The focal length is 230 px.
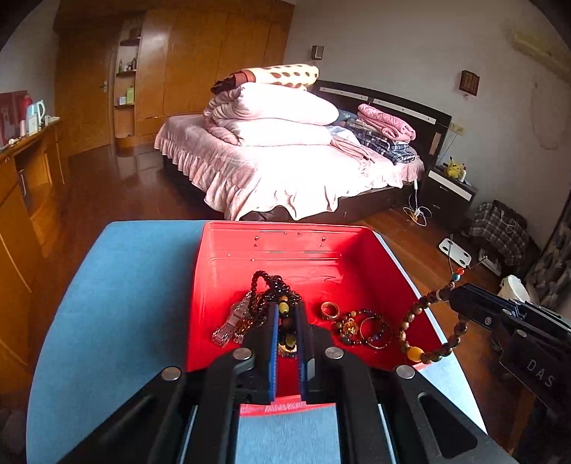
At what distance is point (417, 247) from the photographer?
145.0 centimetres

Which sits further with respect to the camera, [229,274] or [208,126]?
[208,126]

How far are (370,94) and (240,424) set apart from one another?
294.2 cm

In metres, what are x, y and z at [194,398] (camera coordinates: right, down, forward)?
(-0.030, 0.054, 0.057)

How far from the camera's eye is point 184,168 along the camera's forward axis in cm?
134.1

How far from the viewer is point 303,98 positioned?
1069 mm

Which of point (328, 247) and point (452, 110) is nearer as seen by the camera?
point (328, 247)

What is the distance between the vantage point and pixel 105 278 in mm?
260

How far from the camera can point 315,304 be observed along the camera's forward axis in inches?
11.68

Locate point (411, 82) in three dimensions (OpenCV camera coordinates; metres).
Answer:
(1.352, -1.652, 1.851)

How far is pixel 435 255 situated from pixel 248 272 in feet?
5.160

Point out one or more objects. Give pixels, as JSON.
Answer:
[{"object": "brown bead bracelet", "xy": [430, 331]}]

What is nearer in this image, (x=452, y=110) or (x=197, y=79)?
(x=452, y=110)

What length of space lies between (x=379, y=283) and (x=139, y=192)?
188.0 cm

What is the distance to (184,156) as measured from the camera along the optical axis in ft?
4.493

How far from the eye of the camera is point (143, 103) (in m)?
2.270

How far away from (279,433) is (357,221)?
1527 millimetres

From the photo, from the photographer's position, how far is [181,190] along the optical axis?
1.700 metres
